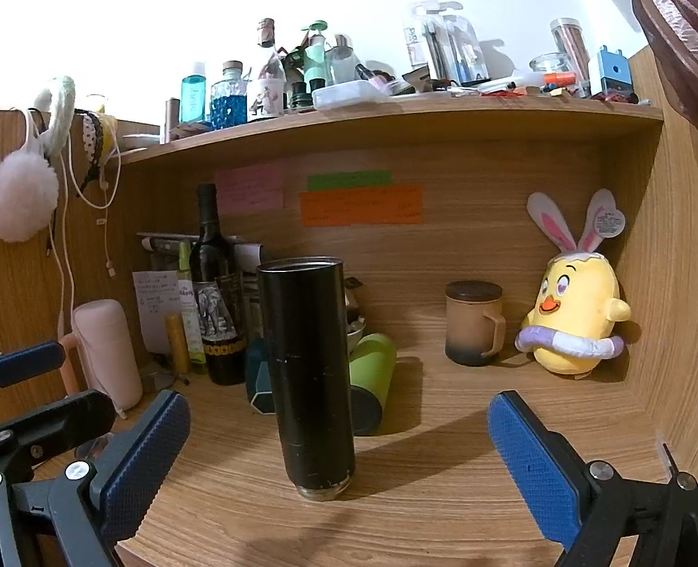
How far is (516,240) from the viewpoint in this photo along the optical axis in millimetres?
540

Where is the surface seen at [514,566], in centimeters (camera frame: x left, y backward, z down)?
(-12.5, -17.9, 20.6)

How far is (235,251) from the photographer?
512 millimetres

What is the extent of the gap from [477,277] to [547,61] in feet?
1.199

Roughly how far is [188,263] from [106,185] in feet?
0.627

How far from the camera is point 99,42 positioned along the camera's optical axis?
0.646 metres

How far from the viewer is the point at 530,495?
7.5 centimetres

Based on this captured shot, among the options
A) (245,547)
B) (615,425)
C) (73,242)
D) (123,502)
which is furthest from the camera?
(73,242)

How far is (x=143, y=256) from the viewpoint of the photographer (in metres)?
0.552

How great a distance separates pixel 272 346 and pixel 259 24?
43.1 cm

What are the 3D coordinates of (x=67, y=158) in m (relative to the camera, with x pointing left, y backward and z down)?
(0.403, -0.371, -0.186)

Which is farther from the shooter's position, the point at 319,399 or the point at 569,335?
the point at 569,335

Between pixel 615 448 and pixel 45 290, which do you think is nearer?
pixel 615 448

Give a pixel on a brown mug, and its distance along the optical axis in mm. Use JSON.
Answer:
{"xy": [474, 321], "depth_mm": 494}

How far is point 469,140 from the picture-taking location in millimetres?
508

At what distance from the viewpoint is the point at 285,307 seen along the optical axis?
0.235 meters

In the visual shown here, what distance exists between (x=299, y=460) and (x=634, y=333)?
1.505 ft

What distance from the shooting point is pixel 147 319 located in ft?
1.789
